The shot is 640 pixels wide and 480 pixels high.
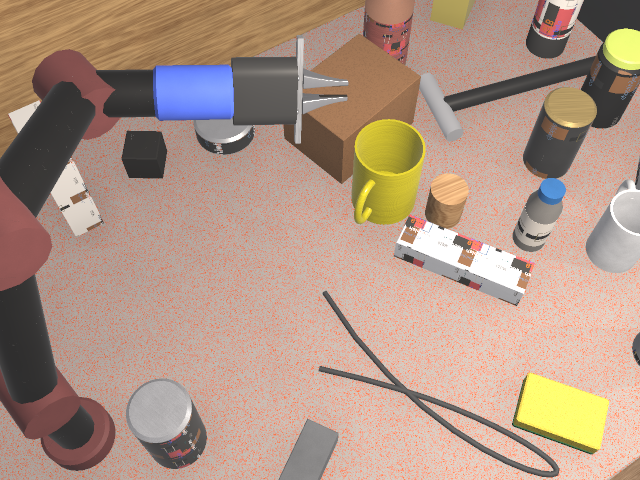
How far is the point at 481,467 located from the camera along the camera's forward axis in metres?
0.83

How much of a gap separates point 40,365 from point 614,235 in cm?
66.0

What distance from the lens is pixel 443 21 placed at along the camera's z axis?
116.6 centimetres

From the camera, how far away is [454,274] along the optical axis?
930 mm

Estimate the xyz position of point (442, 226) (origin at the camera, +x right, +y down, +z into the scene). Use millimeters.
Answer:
(163, -18, 977)

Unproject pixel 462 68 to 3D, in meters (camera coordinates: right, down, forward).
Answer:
(0.217, -0.262, 1.124)

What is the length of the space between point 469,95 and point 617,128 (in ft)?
0.72

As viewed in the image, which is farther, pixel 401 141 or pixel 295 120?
pixel 401 141

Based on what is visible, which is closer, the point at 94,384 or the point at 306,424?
the point at 306,424

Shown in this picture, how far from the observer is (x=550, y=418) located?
0.83 meters

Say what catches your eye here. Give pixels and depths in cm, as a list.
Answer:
- cylinder (446, 200): 93.4 cm

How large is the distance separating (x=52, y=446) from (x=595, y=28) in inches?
42.70

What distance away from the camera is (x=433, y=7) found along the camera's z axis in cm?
115.1

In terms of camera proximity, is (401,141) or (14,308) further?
(401,141)

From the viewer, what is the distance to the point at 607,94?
100.0 centimetres

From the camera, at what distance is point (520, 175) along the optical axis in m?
1.03

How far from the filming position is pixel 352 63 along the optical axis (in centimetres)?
99.7

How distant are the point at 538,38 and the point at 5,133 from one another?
2.771 ft
